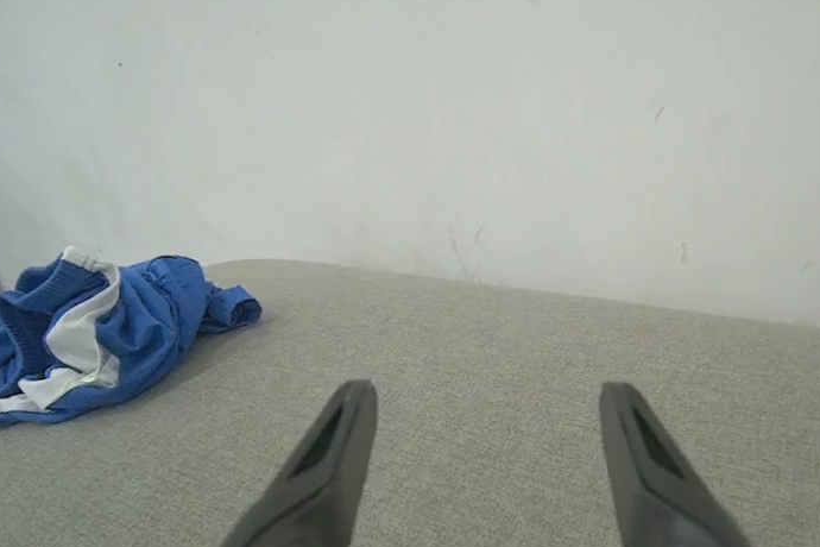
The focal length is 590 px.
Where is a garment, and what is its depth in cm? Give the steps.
Pixel: (89, 333)
Edges: (51, 264), (132, 397)
Size in the image = √((132 − 51)² + (397 − 264)²) = 156 px
Actual size ≈ 9.7 cm
Distance = focal length × actual size / size in the image = 590 × 9.7 / 156 = 36.7 cm
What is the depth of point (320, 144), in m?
0.716
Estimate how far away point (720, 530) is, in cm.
7.6
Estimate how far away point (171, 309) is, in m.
0.421
